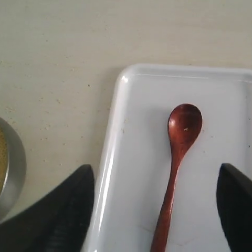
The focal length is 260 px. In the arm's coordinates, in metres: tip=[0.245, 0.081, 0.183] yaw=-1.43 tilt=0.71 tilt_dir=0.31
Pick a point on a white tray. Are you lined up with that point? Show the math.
White tray: pixel (143, 105)
Where the gripper would land if lowered straight down: (177, 199)
Gap right in the picture ~ -0.044 m
Gap up in the picture ~ 0.118 m
Picture right, in the arm's axes = (cos(yaw), sin(yaw)) = (cos(-1.43), sin(-1.43)) = (0.140, -0.990)
Picture up, in the arm's axes = (-sin(yaw), cos(yaw)) = (0.990, 0.140)
Move = gap right * picture right + gap up * picture up = -0.044 * (0.140, -0.990) + 0.118 * (0.990, 0.140) = (0.111, 0.060) m
Target = tip + move = (0.245, 0.081) + (0.111, 0.060) = (0.356, 0.141) m
Distance to move = sqrt(0.111**2 + 0.060**2) = 0.126 m
Lined up (within 0.02 m)? 0.126 >= 0.02, so no
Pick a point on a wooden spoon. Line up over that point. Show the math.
Wooden spoon: pixel (181, 130)
Where the gripper would land if lowered straight down: (177, 199)
Gap right in the picture ~ 0.007 m
Gap up in the picture ~ 0.079 m
Picture right, in the arm's axes = (cos(yaw), sin(yaw)) = (cos(-1.43), sin(-1.43)) = (0.140, -0.990)
Picture up, in the arm's axes = (-sin(yaw), cos(yaw)) = (0.990, 0.140)
Move = gap right * picture right + gap up * picture up = 0.007 * (0.140, -0.990) + 0.079 * (0.990, 0.140) = (0.079, 0.004) m
Target = tip + move = (0.245, 0.081) + (0.079, 0.004) = (0.324, 0.085) m
Distance to move = sqrt(0.079**2 + 0.004**2) = 0.079 m
Lined up already (within 0.02 m)? 0.079 >= 0.02, so no
